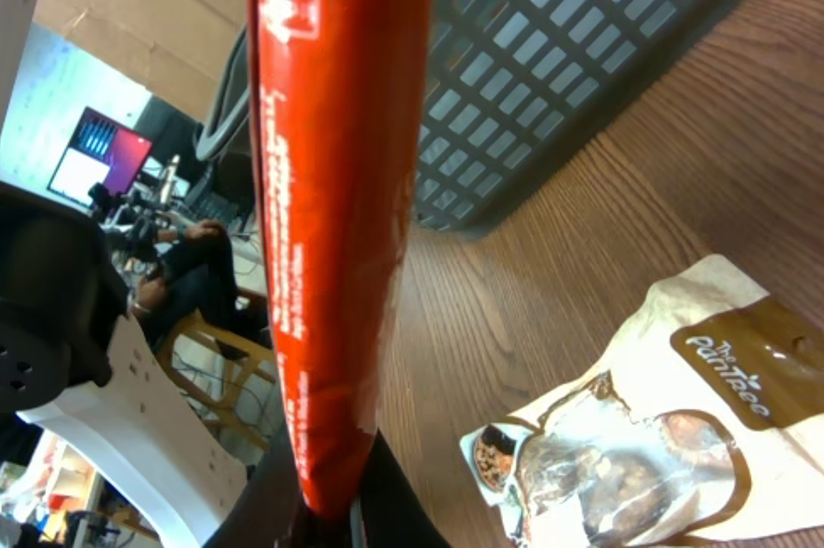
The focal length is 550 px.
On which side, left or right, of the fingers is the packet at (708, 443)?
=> right
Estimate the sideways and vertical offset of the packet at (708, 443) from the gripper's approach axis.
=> right: 7.5 in, down: 5.6 in
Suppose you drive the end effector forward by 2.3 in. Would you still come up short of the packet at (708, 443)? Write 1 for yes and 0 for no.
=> 1
